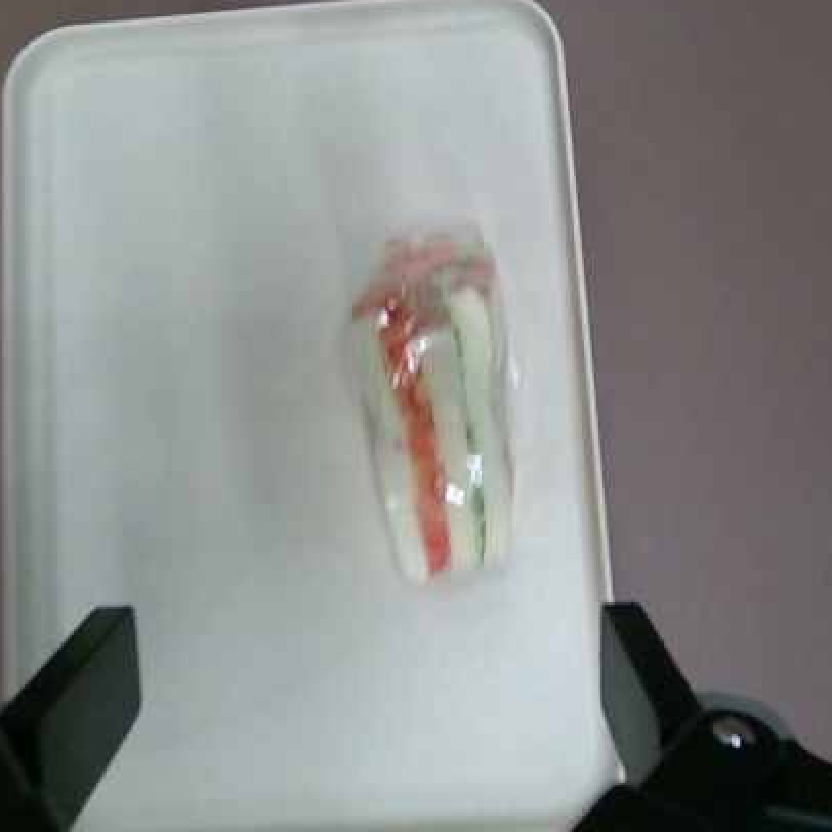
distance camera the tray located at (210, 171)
37.8 cm

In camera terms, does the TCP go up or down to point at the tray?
up

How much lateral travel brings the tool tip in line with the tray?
9.6 cm left

